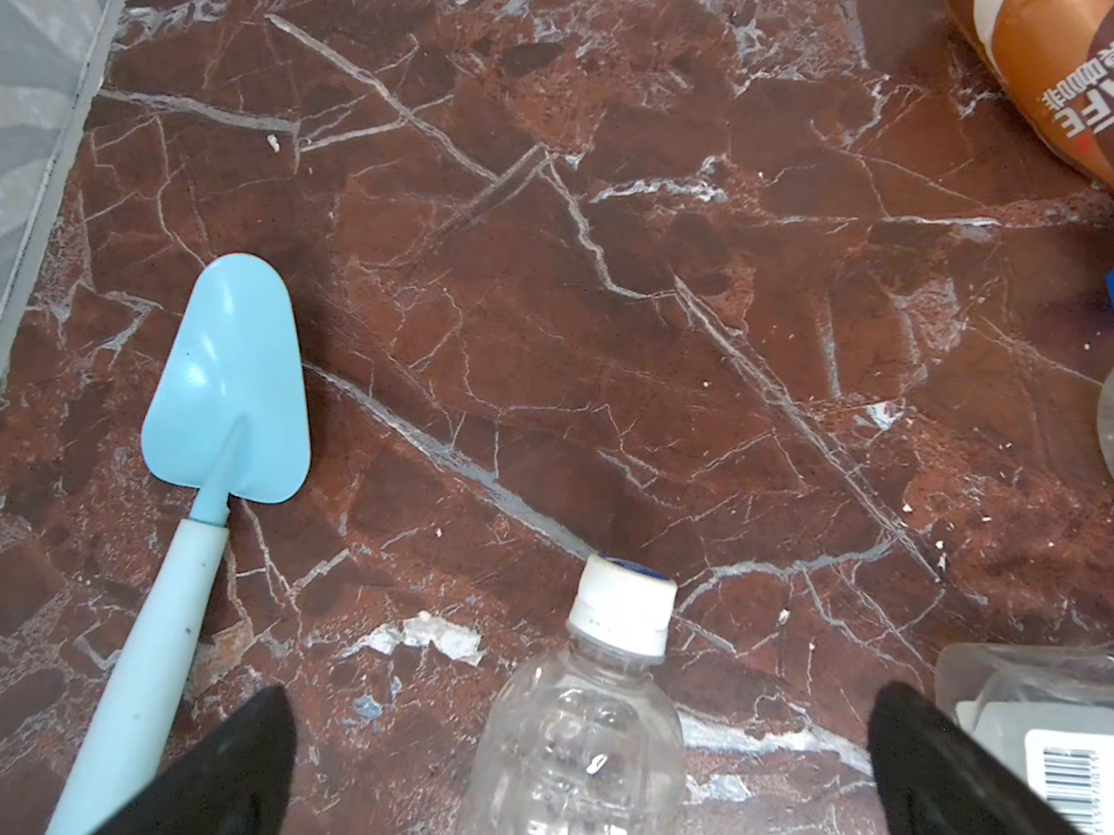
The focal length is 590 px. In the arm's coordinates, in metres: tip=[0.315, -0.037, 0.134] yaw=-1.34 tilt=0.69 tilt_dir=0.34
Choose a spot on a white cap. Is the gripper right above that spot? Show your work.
White cap: at (623, 603)
Spot straight below the gripper: (601, 636)
Error right in the picture ≈ 0.006 m
Error up in the picture ≈ 0.009 m
Picture right, in the arm's axes = (cos(yaw), sin(yaw)) = (cos(-1.34), sin(-1.34)) = (0.229, -0.973)
Picture up, in the arm's axes = (-sin(yaw), cos(yaw)) = (0.973, 0.229)
Move = error right · picture right + error up · picture up = 0.006 · (0.229, -0.973) + 0.009 · (0.973, 0.229) = (0.010, -0.004) m
Target = tip + move = (0.315, -0.037) + (0.010, -0.004) = (0.325, -0.041) m
Distance to move = √(0.010² + (-0.004)²) = 0.011 m
Lined up (within 0.02 m)? 0.011 < 0.02, so yes
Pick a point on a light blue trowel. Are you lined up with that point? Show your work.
Light blue trowel: at (224, 433)
Spot straight below the gripper: (601, 636)
Error right in the picture ≈ -0.154 m
Error up in the picture ≈ 0.065 m
Picture right, in the arm's axes = (cos(yaw), sin(yaw)) = (cos(-1.34), sin(-1.34)) = (0.229, -0.973)
Picture up, in the arm's axes = (-sin(yaw), cos(yaw)) = (0.973, 0.229)
Move = error right · picture right + error up · picture up = -0.154 · (0.229, -0.973) + 0.065 · (0.973, 0.229) = (0.028, 0.165) m
Target = tip + move = (0.315, -0.037) + (0.028, 0.165) = (0.343, 0.128) m
Distance to move = √(0.028² + 0.165²) = 0.167 m
Lined up (within 0.02 m)? 0.167 ≥ 0.02, so no
